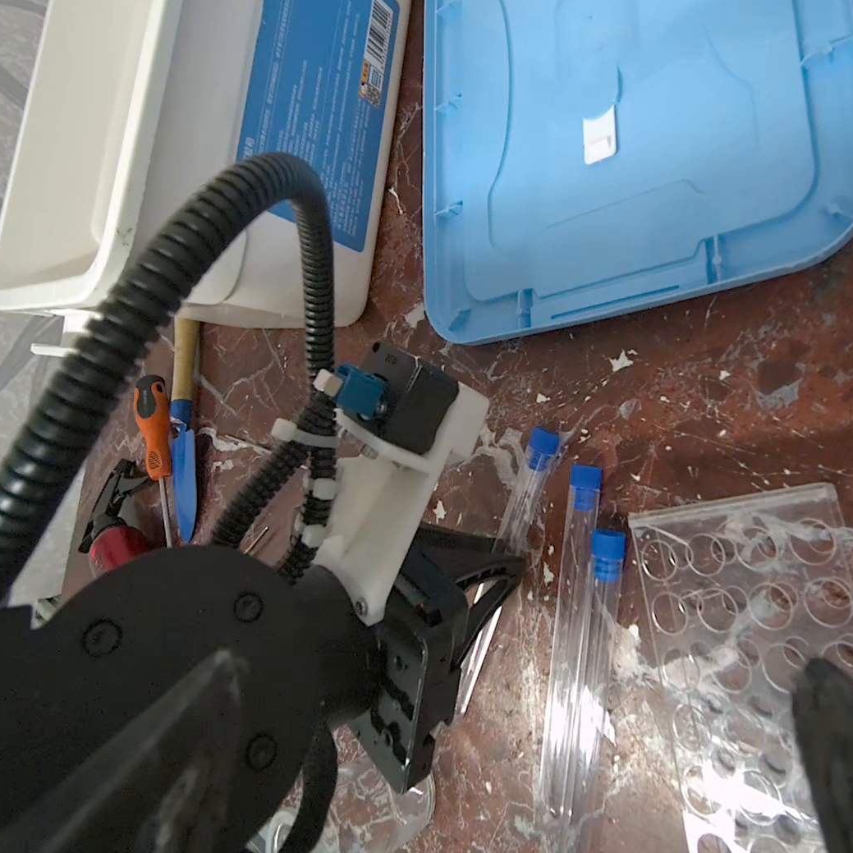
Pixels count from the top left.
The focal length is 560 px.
Does dragging the blue lid located at [646, 50] leftward take it away from the middle of the image? No
Which half of the photo, left or right, would you crop off to get rid of the blue lid located at [646, 50]? Right
Of two statements, 'the white bin located at [225, 29] is left of the centre' and 'the white bin located at [225, 29] is right of the centre', which is true, the first or the second? The first
After a left-right mirror of this image, would the white bin located at [225, 29] sit in the right or left half? Right
